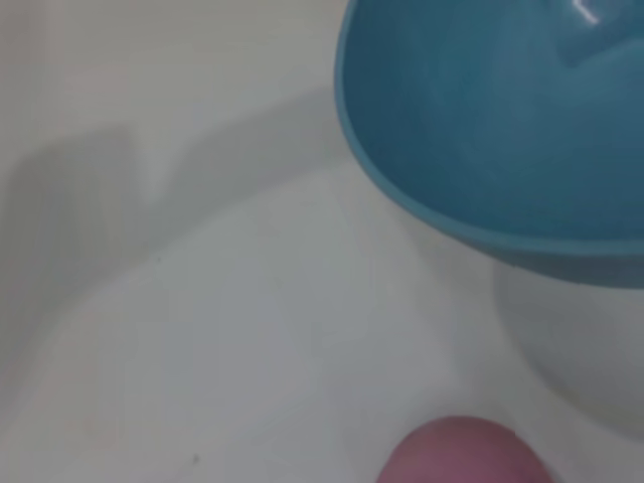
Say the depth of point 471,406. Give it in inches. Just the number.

8.6

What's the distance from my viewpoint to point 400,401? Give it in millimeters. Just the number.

225

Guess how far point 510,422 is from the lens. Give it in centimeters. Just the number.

21.1

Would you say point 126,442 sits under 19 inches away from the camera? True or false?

true

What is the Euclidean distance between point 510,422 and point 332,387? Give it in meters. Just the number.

0.066

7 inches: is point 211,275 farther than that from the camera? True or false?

true

